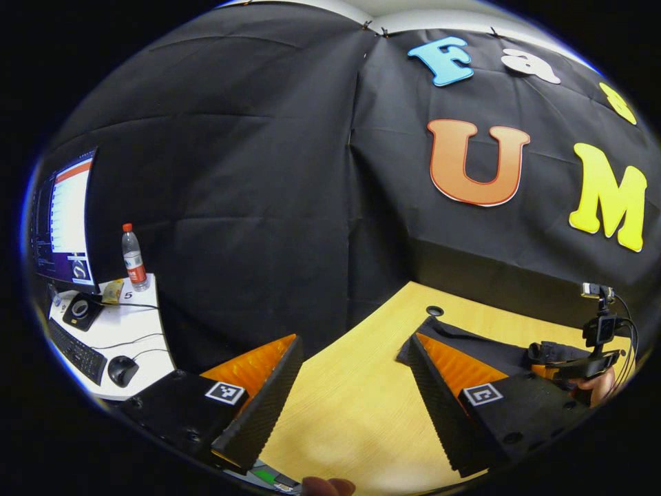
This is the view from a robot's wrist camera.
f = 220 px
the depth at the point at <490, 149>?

440 mm, roughly.

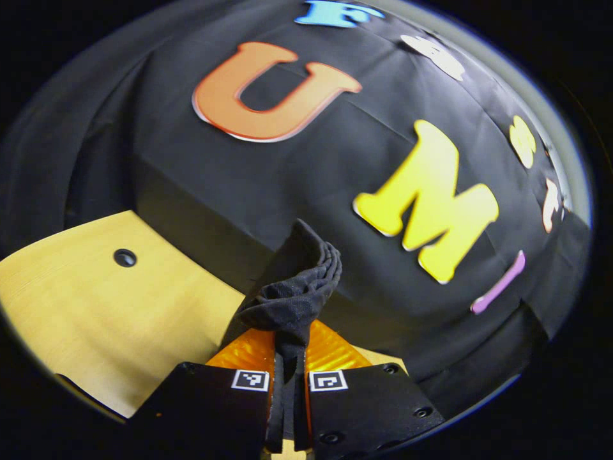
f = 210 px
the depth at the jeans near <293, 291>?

102 mm, roughly.

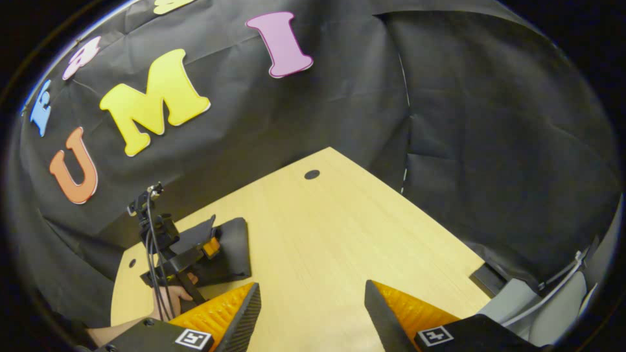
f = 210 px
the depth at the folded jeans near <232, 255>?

399 mm, roughly.

